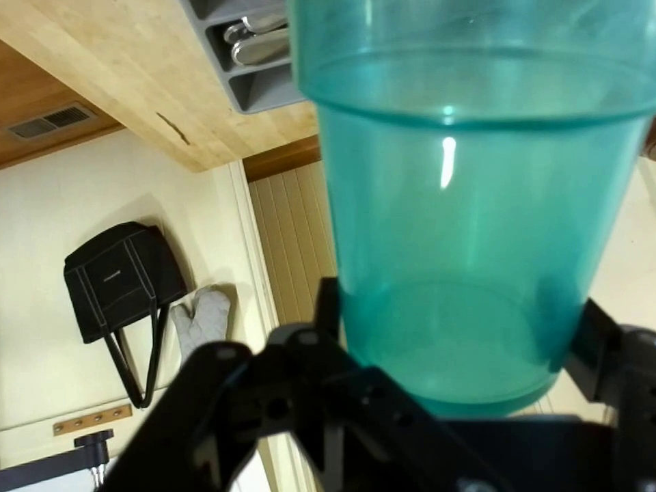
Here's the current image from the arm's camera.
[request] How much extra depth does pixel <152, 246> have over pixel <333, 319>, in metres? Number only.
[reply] 1.91
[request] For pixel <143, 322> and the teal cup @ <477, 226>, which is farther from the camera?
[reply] pixel <143, 322>
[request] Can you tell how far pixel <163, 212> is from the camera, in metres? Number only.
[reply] 2.15
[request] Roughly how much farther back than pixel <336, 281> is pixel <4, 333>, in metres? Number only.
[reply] 2.08
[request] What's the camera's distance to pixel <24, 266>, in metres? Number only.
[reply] 2.26
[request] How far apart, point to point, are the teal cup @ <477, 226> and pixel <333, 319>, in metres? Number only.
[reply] 0.05
